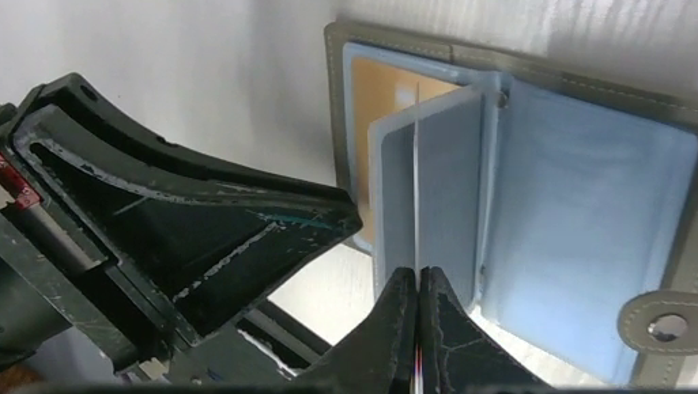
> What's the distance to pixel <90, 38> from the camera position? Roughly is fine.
Looking through the camera, pixel <90, 38> is about 38 cm away.
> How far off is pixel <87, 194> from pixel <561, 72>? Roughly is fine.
Between pixel <561, 72> and pixel <87, 194>, the distance is 16 cm.
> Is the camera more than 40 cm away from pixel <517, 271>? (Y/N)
N
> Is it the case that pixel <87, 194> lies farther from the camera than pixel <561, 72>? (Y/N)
Y
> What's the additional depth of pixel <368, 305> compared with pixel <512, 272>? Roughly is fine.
Relative to the camera, pixel <368, 305> is deeper than pixel <512, 272> by 8 cm.
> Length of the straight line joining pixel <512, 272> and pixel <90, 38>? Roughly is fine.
Going straight from pixel <512, 272> to pixel <90, 38> covers 30 cm.
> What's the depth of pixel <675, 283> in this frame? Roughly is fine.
From the lens, pixel <675, 283> is about 17 cm away.
